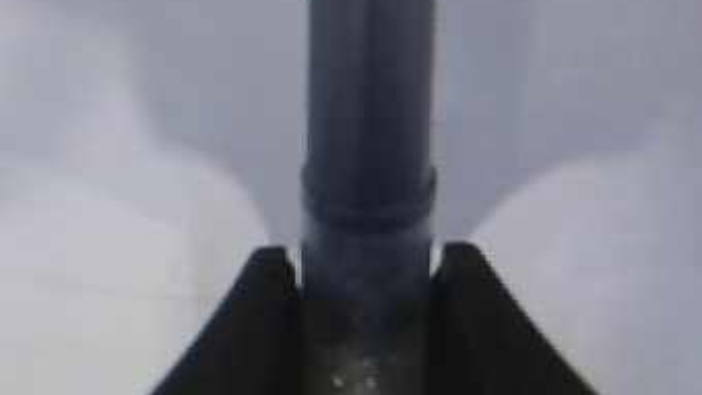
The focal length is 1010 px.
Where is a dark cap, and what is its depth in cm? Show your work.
Location: (366, 63)
Edges: (310, 55), (432, 57)
Apparent span = sqrt((432 - 310)^2 + (57 - 55)^2) = 122 px
Real span: about 1.2 cm
Depth = focal length * real span / apparent span = 1010 * 1.2 / 122 = 9.9 cm
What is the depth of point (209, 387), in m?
0.086
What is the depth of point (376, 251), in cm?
10.4
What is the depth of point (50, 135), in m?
0.129
